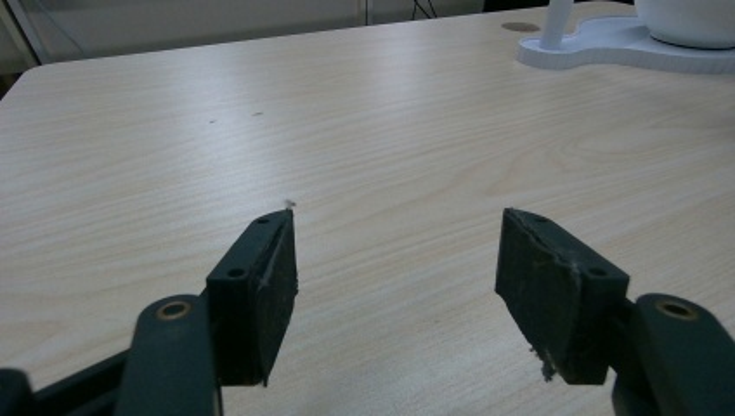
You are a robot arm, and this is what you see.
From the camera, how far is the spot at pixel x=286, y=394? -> 116 millimetres.
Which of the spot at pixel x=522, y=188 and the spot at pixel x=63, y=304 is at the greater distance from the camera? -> The spot at pixel x=522, y=188.
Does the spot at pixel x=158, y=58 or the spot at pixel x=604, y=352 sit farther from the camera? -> The spot at pixel x=158, y=58.
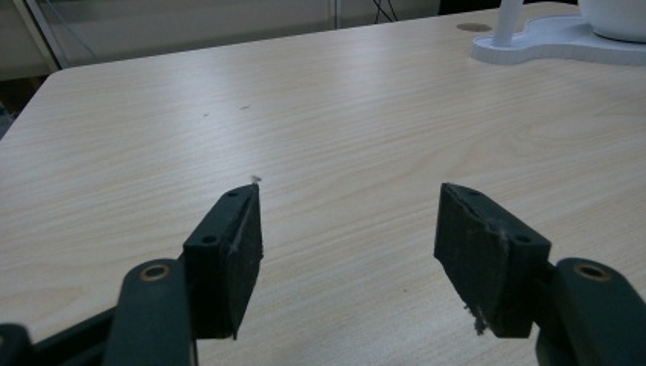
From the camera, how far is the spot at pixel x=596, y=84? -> 325 millimetres.
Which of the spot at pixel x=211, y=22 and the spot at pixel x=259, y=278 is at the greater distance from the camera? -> The spot at pixel x=211, y=22.
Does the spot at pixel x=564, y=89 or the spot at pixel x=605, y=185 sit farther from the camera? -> The spot at pixel x=564, y=89.
